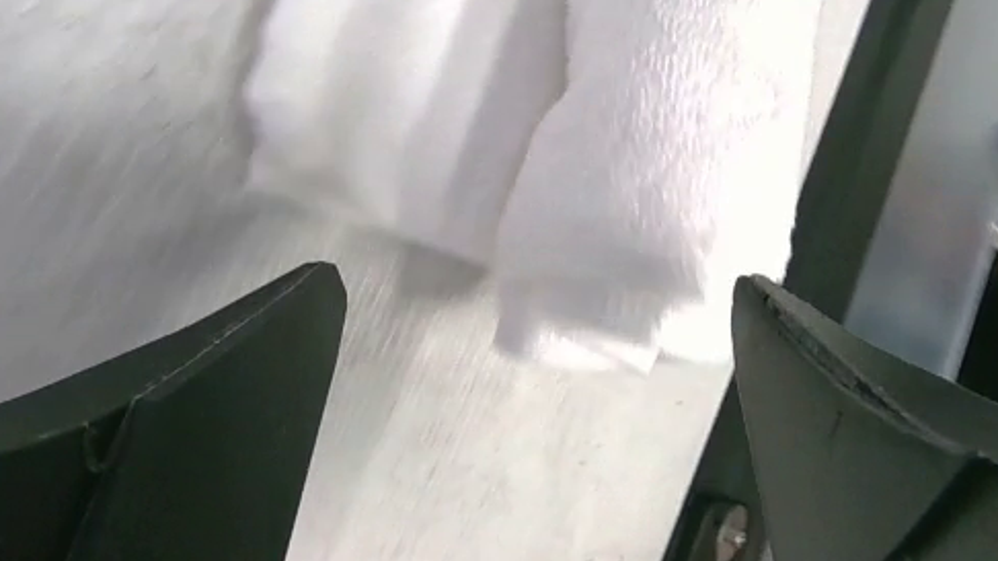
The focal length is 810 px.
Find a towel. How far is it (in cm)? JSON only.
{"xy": [658, 185], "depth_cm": 16.5}
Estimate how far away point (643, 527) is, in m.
0.339
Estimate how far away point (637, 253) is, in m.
0.166
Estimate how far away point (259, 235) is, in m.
0.165
